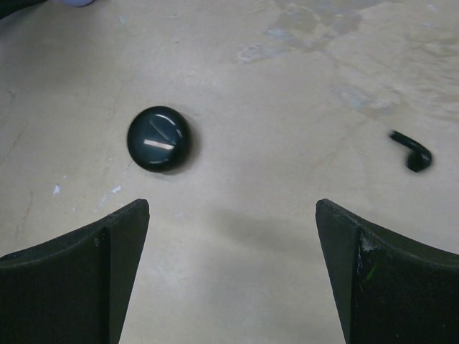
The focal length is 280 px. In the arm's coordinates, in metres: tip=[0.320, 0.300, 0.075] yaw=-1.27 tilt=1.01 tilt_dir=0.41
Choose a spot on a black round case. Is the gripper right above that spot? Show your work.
Black round case: at (158, 138)
Spot straight below the gripper: (246, 205)
Gap right in the picture ≈ -0.059 m
Gap up in the picture ≈ 0.047 m
Picture right, in the arm's axes = (cos(yaw), sin(yaw)) = (cos(-1.27), sin(-1.27)) = (0.296, -0.955)
Picture up, in the arm's axes = (-sin(yaw), cos(yaw)) = (0.955, 0.296)
Move = gap right × picture right + gap up × picture up = -0.059 × (0.296, -0.955) + 0.047 × (0.955, 0.296) = (0.027, 0.070) m
Target = tip + move = (0.320, 0.300) + (0.027, 0.070) = (0.347, 0.370) m
Distance to move = √(0.027² + 0.070²) = 0.075 m
Lined up (within 0.02 m)? 0.075 ≥ 0.02, so no
